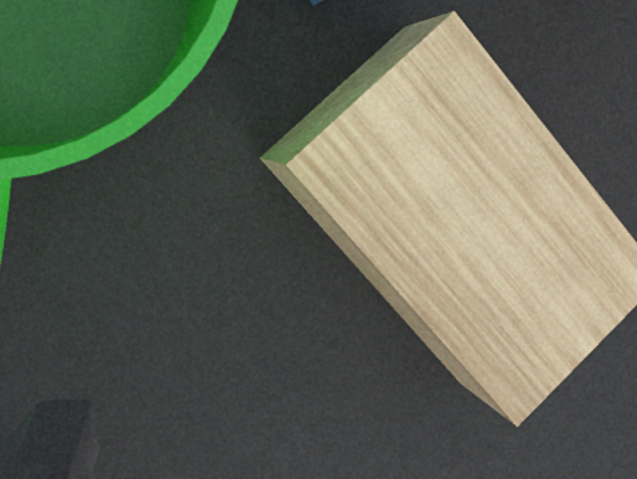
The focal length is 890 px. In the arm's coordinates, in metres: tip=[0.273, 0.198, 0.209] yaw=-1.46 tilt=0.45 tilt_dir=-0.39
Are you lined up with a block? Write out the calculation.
Block: at (465, 215)
Where the gripper would land: (257, 274)
Offset right in the image ≈ 0.043 m
Offset up in the image ≈ 0.017 m
Image right, in the arm's axes = (cos(yaw), sin(yaw)) = (cos(-1.46), sin(-1.46)) = (0.111, -0.994)
Image up, in the arm's axes = (-sin(yaw), cos(yaw)) = (0.994, 0.111)
Move = offset right · image right + offset up · image up = 0.043 · (0.111, -0.994) + 0.017 · (0.994, 0.111) = (0.022, -0.041) m
Goal = tip + move = (0.273, 0.198) + (0.022, -0.041) = (0.295, 0.157) m
Distance to move = √(0.022² + (-0.041)²) = 0.047 m
Lined up (within 0.02 m)? 0.047 ≥ 0.02, so no
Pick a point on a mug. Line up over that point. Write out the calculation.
Mug: at (10, 49)
Where the gripper would land: (257, 274)
Offset right in the image ≈ -0.056 m
Offset up in the image ≈ 0.057 m
Image right, in the arm's axes = (cos(yaw), sin(yaw)) = (cos(-1.46), sin(-1.46)) = (0.111, -0.994)
Image up, in the arm's axes = (-sin(yaw), cos(yaw)) = (0.994, 0.111)
Move = offset right · image right + offset up · image up = -0.056 · (0.111, -0.994) + 0.057 · (0.994, 0.111) = (0.050, 0.062) m
Goal = tip + move = (0.273, 0.198) + (0.050, 0.062) = (0.323, 0.260) m
Distance to move = √(0.050² + 0.062²) = 0.080 m
Lined up before the move (within 0.02 m)? 0.080 ≥ 0.02, so no
